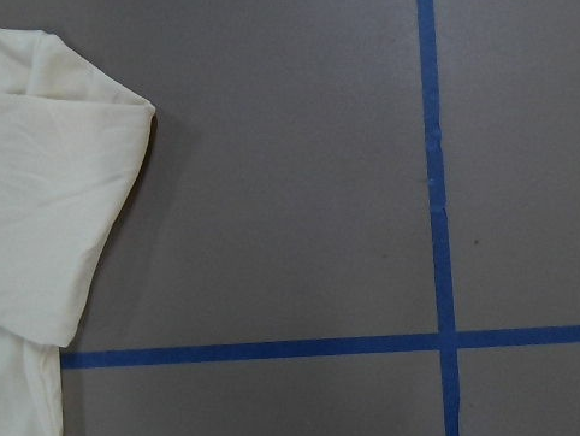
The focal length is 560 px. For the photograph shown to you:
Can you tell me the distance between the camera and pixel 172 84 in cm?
35.7

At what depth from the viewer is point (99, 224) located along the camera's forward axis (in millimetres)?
336

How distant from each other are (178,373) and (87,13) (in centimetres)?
23.6

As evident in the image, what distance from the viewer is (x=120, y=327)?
1.129 ft

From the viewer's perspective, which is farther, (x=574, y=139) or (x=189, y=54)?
(x=189, y=54)

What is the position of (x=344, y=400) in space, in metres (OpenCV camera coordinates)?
(0.032, 0.108, 0.324)

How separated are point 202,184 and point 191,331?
9.0 cm

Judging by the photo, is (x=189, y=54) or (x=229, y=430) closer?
(x=229, y=430)

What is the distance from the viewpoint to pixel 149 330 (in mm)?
342

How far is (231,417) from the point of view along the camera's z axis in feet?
1.08

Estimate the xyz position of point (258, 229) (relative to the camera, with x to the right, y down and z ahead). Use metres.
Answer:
(-0.019, 0.007, 0.341)

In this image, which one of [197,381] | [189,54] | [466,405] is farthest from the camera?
[189,54]

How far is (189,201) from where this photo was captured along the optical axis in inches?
13.69

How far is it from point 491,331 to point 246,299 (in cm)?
14.6

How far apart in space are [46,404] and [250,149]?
7.63 inches

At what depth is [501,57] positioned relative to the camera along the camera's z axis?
1.093 ft

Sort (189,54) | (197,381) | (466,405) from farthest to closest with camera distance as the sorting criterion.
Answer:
(189,54) → (197,381) → (466,405)

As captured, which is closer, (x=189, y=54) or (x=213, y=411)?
(x=213, y=411)

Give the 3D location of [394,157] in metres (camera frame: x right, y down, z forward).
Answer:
(0.063, -0.037, 0.335)

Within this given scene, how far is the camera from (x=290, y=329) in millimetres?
332

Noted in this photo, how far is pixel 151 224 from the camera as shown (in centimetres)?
34.9

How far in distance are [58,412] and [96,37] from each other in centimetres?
23.4
